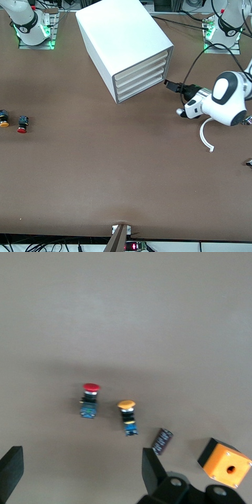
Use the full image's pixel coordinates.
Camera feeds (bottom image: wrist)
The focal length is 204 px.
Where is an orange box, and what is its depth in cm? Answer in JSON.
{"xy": [224, 463], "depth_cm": 46.6}
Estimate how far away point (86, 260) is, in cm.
43.5
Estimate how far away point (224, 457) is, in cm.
46.3
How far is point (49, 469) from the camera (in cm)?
53.9
